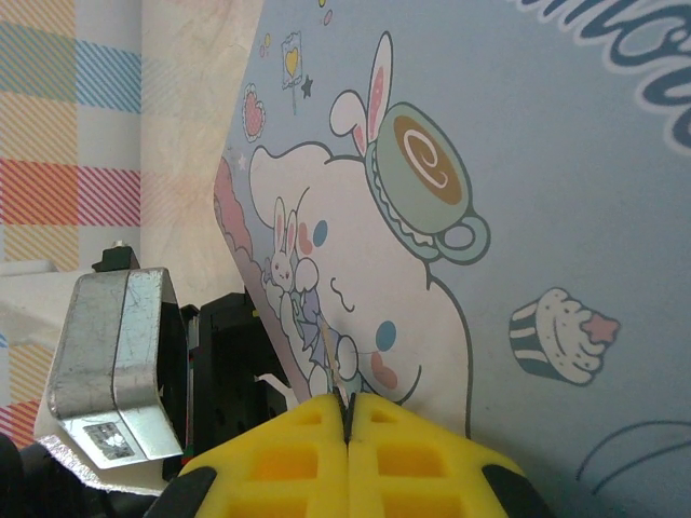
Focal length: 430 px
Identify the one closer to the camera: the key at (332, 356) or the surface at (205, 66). the key at (332, 356)
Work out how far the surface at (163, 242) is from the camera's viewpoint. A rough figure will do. 0.52 m
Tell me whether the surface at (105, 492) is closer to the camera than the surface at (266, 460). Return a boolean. false
